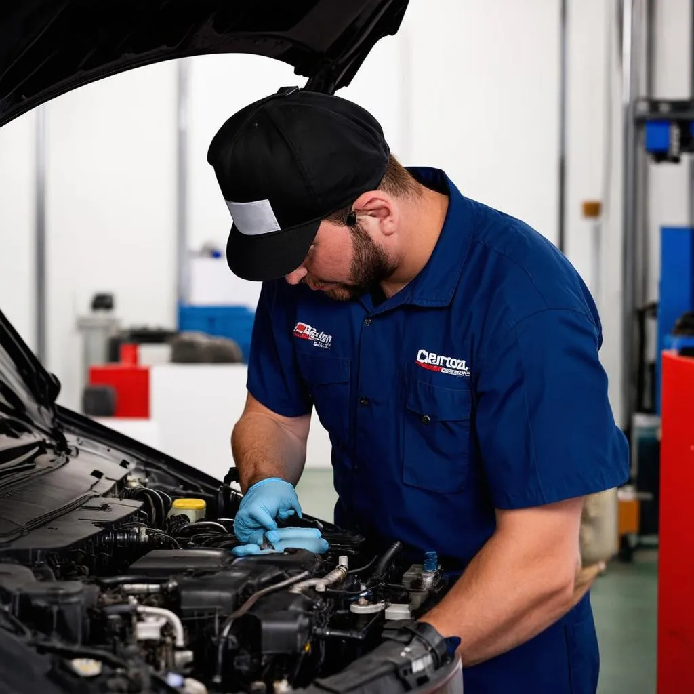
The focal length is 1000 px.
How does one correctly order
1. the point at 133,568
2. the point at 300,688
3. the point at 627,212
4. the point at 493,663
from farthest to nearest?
the point at 627,212
the point at 493,663
the point at 133,568
the point at 300,688

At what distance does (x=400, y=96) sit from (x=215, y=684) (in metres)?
6.85

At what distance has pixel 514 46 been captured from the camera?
7574 millimetres

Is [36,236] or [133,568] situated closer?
[133,568]

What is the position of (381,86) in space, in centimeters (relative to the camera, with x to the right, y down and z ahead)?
(26, -201, 771)

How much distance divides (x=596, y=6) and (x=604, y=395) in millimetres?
6508

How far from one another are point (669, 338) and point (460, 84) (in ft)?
11.1

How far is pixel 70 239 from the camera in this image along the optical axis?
7.74 m

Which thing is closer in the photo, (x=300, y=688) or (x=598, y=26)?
(x=300, y=688)

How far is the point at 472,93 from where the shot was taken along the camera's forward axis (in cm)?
764

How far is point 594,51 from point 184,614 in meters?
6.91

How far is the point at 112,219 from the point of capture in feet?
25.8

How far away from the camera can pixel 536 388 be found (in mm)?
1644

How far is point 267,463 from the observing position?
2.15 m

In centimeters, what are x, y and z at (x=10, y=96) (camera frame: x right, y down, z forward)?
(-61, -45, 180)

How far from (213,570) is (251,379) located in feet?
2.58

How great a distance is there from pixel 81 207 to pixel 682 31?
4530mm

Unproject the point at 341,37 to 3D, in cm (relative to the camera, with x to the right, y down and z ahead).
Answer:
(-1, -62, 202)

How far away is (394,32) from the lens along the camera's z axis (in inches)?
82.9

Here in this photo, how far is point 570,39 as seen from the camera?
7523 millimetres

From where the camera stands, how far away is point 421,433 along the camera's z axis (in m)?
1.84

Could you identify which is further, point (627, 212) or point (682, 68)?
point (682, 68)

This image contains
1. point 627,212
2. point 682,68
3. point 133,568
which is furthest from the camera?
point 682,68
